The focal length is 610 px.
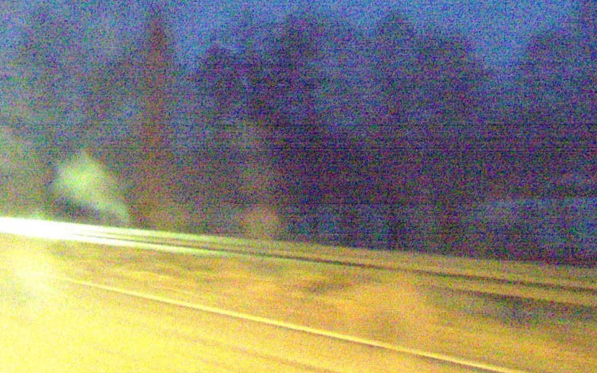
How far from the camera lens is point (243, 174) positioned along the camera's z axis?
59.5m

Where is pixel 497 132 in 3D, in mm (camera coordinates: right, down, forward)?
(8939, -2358, 27539)

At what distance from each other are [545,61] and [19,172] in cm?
4571

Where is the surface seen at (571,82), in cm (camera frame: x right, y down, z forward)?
(1991, -738, 4472)

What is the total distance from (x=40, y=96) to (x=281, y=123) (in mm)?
22727

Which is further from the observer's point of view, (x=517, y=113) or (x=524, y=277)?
(x=524, y=277)

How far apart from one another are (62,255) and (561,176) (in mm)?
39288

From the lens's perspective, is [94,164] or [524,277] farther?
[94,164]

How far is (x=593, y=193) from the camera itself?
42926mm

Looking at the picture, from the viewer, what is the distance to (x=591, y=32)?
4201 centimetres

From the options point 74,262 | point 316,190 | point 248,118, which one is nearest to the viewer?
point 74,262

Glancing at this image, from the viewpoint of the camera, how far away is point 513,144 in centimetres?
2931

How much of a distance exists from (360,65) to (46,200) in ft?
111

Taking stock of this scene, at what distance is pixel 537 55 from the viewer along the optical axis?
1672 inches

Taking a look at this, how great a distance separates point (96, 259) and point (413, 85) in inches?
886

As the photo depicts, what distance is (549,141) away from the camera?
39.4 metres

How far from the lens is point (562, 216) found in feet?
142

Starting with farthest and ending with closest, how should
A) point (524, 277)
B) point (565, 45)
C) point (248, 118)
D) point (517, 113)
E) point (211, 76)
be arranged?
point (248, 118) > point (565, 45) > point (524, 277) > point (517, 113) > point (211, 76)

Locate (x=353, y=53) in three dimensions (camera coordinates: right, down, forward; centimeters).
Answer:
(433, -1040, 4880)

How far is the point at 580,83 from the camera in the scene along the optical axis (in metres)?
40.1

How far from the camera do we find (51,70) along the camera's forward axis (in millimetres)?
52141

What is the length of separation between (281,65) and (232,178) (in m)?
17.9

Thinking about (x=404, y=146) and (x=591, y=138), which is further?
(x=591, y=138)
